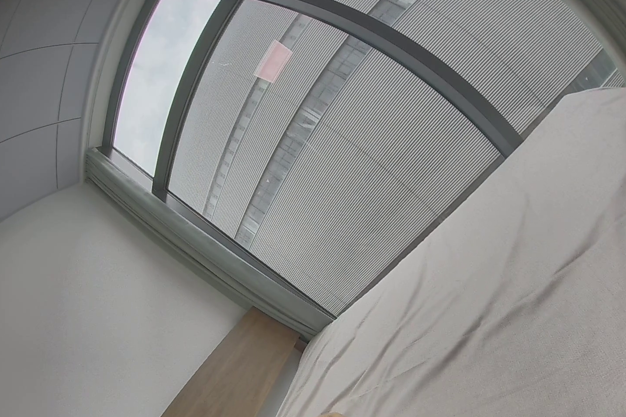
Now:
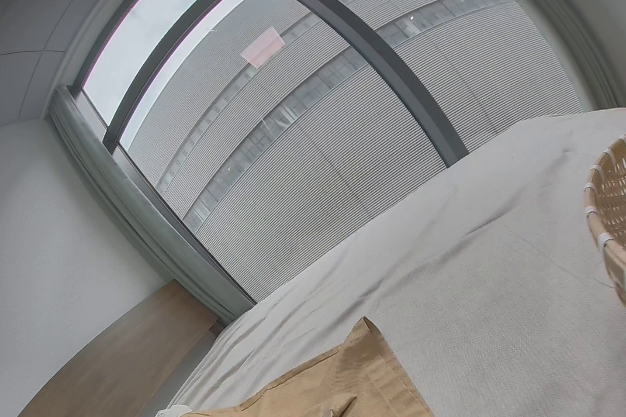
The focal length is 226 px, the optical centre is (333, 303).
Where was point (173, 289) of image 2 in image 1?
[254, 316]
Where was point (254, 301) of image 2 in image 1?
[333, 315]
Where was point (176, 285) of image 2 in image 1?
[256, 311]
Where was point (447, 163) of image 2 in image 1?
[499, 149]
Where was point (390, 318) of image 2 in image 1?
[499, 361]
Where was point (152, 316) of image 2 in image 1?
[241, 345]
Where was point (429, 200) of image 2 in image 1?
[501, 208]
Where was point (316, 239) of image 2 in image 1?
[383, 248]
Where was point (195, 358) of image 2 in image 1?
[286, 376]
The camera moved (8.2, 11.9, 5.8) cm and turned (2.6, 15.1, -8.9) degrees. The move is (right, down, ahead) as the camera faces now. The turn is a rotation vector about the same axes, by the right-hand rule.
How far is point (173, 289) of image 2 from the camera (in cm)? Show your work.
In image 1: (254, 316)
Lens distortion: too large to triangulate
Depth ≈ 121.3 cm
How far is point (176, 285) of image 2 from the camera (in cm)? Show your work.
In image 1: (256, 311)
Lens distortion: too large to triangulate
Depth ≈ 124.7 cm
